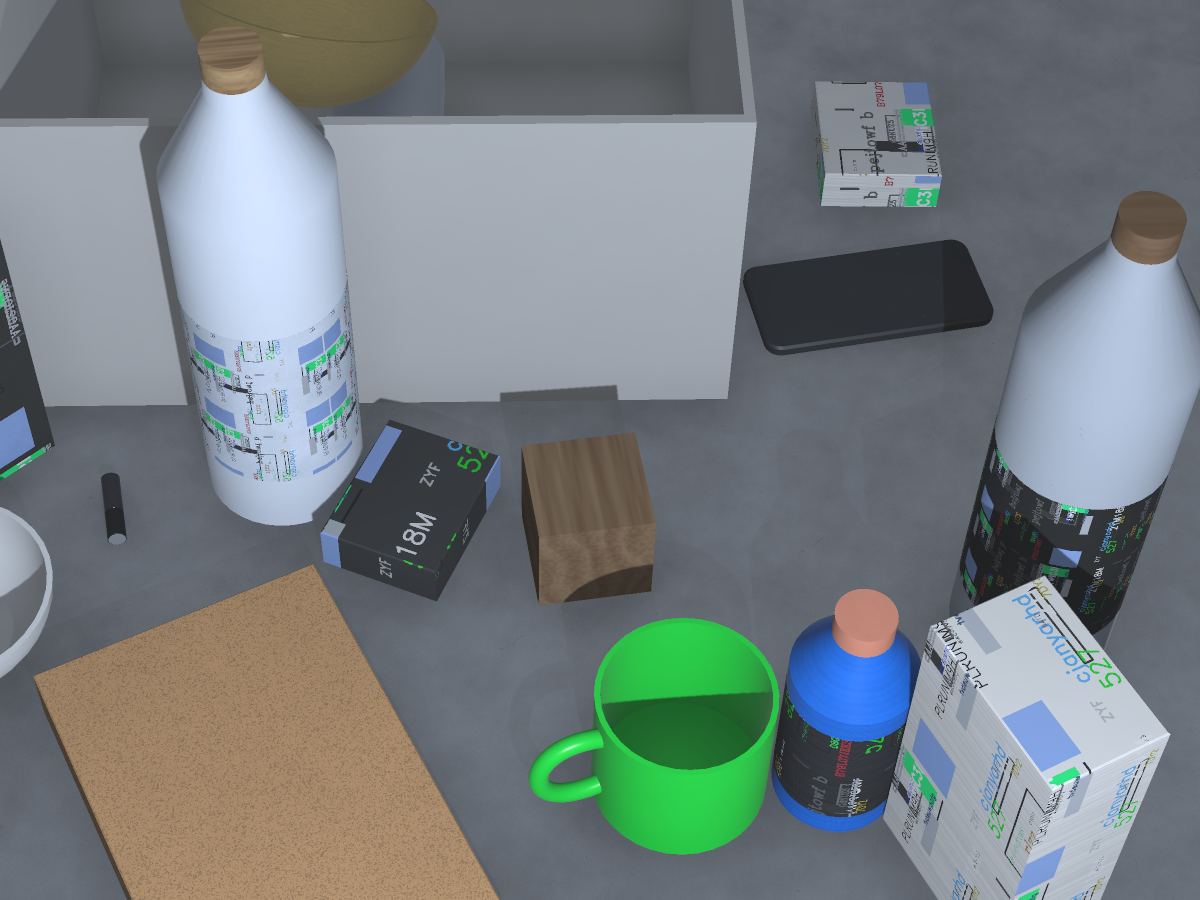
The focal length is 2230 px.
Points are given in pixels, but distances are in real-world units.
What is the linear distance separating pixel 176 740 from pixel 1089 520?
0.464 metres

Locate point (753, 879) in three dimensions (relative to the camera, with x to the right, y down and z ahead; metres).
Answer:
(0.077, 0.215, 1.119)

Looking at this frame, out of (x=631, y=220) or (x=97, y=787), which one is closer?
(x=97, y=787)

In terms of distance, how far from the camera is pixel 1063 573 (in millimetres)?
1116

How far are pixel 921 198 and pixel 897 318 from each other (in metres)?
0.106

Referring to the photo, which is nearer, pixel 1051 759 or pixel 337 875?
pixel 1051 759

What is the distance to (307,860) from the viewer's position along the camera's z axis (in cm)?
107.8

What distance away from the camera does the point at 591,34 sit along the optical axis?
1.477 meters

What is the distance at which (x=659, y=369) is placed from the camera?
1.293 m

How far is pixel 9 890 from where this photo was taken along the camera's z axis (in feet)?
3.626

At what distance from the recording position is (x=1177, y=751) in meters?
1.172

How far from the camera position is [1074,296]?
3.323 ft

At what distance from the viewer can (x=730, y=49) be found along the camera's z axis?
1213 millimetres

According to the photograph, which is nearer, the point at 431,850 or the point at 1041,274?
the point at 431,850

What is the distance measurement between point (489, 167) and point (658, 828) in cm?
35.0

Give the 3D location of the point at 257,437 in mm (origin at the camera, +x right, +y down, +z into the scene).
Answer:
(-182, -7, 1189)

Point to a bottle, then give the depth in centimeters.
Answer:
(844, 714), 105.6 centimeters

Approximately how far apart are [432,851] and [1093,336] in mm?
398

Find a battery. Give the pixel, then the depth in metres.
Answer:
(113, 508), 1.242 metres
